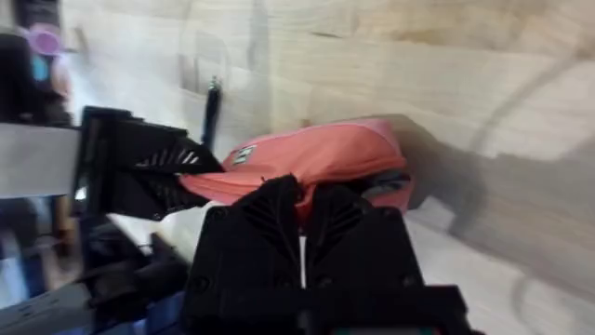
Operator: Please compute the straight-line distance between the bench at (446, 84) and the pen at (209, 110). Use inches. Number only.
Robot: 11.6
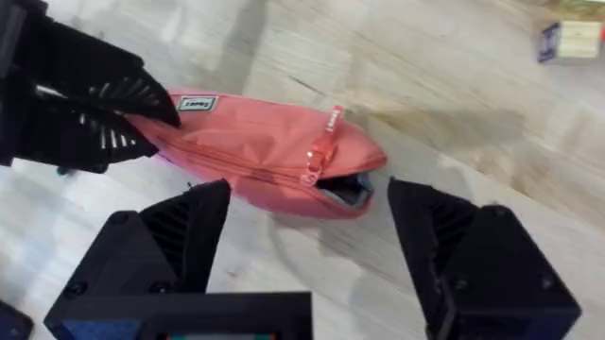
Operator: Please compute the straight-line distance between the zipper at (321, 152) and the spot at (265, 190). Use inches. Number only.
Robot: 2.1
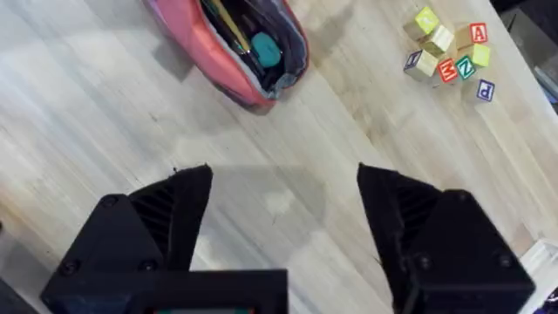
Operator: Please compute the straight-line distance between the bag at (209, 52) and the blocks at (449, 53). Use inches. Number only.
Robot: 14.9
